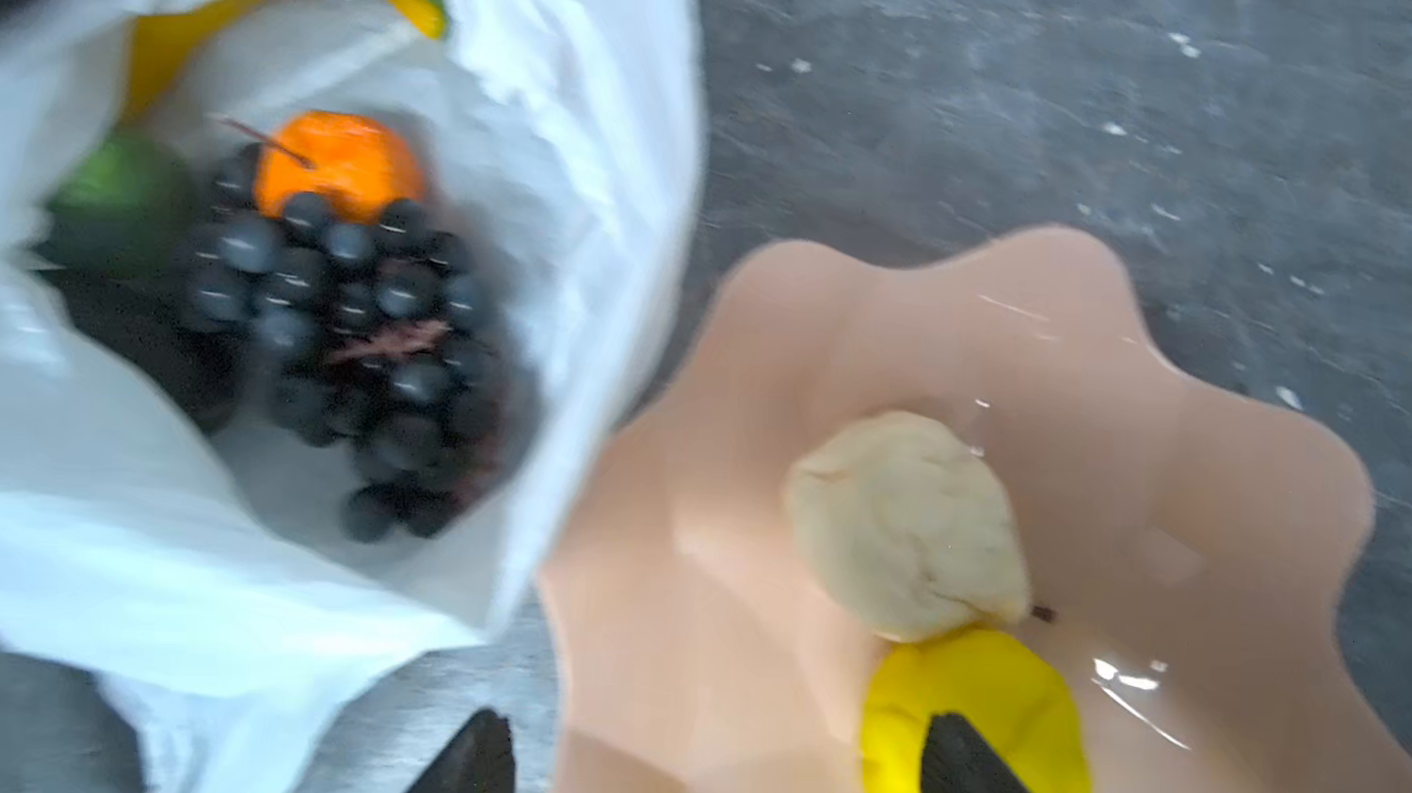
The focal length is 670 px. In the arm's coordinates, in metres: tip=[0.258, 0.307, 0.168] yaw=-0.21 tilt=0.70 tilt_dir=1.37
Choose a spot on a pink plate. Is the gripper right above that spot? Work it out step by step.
Pink plate: pixel (1204, 588)
Spot straight below the gripper: (716, 614)
Error right in the image: about 0.165 m
Error up in the image: about 0.009 m
Image right, in the arm's axes = (cos(yaw), sin(yaw)) = (cos(-0.21), sin(-0.21)) = (0.978, -0.208)
Image up, in the arm's axes = (-sin(yaw), cos(yaw)) = (0.208, 0.978)
Move = error right * image right + error up * image up = 0.165 * (0.978, -0.208) + 0.009 * (0.208, 0.978) = (0.163, -0.026) m
Target = tip + move = (0.258, 0.307) + (0.163, -0.026) = (0.421, 0.281) m
Distance to move = sqrt(0.163^2 + (-0.026)^2) = 0.165 m
Lined up (within 0.02 m)? 0.165 >= 0.02, so no
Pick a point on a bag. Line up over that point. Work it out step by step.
Bag: pixel (300, 578)
Spot straight below the gripper: (716, 614)
Error right in the image: about -0.091 m
Error up in the image: about 0.017 m
Image right, in the arm's axes = (cos(yaw), sin(yaw)) = (cos(-0.21), sin(-0.21)) = (0.978, -0.208)
Image up, in the arm's axes = (-sin(yaw), cos(yaw)) = (0.208, 0.978)
Move = error right * image right + error up * image up = -0.091 * (0.978, -0.208) + 0.017 * (0.208, 0.978) = (-0.085, 0.036) m
Target = tip + move = (0.258, 0.307) + (-0.085, 0.036) = (0.173, 0.343) m
Distance to move = sqrt((-0.085)^2 + 0.036^2) = 0.092 m
Lined up to begin with (within 0.02 m)? 0.092 >= 0.02, so no
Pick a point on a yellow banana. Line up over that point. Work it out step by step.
Yellow banana: pixel (180, 44)
Spot straight below the gripper: (716, 614)
Error right in the image: about -0.233 m
Error up in the image: about 0.220 m
Image right, in the arm's axes = (cos(yaw), sin(yaw)) = (cos(-0.21), sin(-0.21)) = (0.978, -0.208)
Image up, in the arm's axes = (-sin(yaw), cos(yaw)) = (0.208, 0.978)
Move = error right * image right + error up * image up = -0.233 * (0.978, -0.208) + 0.220 * (0.208, 0.978) = (-0.182, 0.264) m
Target = tip + move = (0.258, 0.307) + (-0.182, 0.264) = (0.076, 0.571) m
Distance to move = sqrt((-0.182)^2 + 0.264^2) = 0.321 m
Lined up to begin with (within 0.02 m)? 0.321 >= 0.02, so no
